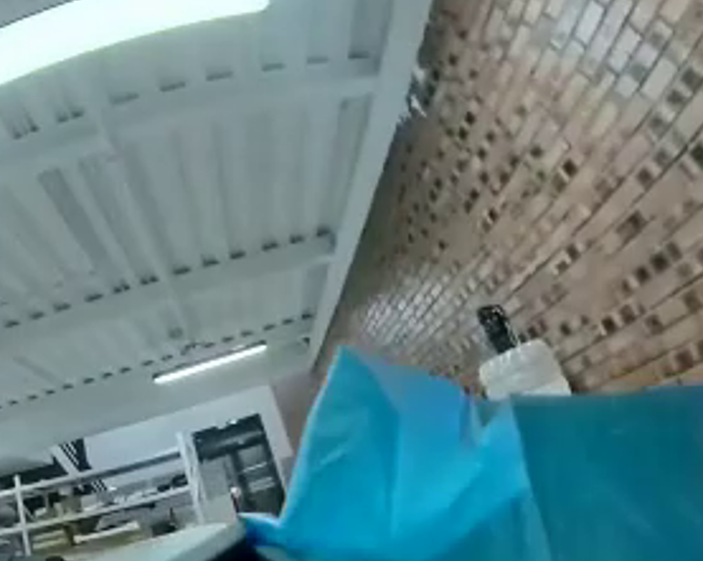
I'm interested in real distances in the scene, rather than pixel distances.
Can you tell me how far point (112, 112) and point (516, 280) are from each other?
1.819 meters

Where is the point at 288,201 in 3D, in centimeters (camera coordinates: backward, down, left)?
(-267.9, -55.9, 42.9)

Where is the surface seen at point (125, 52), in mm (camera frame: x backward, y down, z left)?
(-1354, -1019, 889)

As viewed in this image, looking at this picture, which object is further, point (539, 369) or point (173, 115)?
point (173, 115)

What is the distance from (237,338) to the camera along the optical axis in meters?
4.191

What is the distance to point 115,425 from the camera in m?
3.911

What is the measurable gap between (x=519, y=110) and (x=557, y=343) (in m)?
0.762

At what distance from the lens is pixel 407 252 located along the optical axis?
2.074 m

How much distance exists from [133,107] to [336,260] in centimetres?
187.0

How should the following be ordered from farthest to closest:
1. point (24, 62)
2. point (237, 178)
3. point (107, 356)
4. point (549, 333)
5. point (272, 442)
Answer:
point (272, 442) → point (107, 356) → point (237, 178) → point (549, 333) → point (24, 62)

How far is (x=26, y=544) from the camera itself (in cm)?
234.3

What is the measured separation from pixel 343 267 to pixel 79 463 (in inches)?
184.79

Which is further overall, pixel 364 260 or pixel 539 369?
pixel 364 260

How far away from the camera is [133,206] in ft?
6.608

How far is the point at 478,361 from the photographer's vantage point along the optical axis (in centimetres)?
172.5

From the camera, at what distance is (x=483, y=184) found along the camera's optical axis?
1458 millimetres

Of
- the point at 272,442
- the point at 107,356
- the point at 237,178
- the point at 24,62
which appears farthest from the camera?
the point at 272,442

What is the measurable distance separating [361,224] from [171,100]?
1345 millimetres

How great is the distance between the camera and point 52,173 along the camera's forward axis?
1.588m

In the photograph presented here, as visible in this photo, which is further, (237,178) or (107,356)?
(107,356)

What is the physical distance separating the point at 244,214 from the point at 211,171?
1.604 ft

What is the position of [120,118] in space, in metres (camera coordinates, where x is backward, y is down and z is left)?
(-1.485, -0.777, 0.990)

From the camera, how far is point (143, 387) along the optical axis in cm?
385.0
